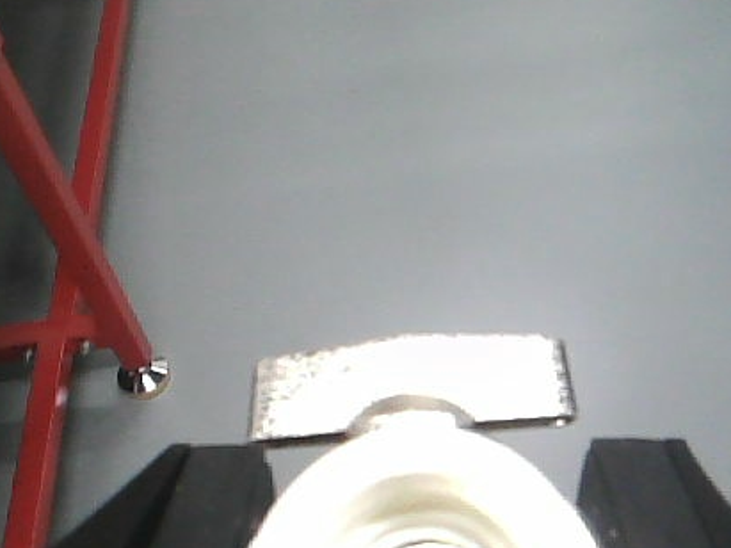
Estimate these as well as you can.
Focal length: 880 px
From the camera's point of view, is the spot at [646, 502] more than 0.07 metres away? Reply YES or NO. YES
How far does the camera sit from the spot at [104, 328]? The camera is 1.29 metres from the spot at [104, 328].
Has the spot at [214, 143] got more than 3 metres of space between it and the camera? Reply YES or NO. NO
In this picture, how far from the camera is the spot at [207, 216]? Close to 1.62 metres.
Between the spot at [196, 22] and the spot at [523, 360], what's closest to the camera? It's the spot at [523, 360].
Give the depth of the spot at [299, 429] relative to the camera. Its depth is about 0.26 metres.
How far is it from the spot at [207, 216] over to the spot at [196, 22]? Around 0.66 metres.
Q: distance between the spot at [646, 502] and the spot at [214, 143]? My estimate is 1.70 metres.
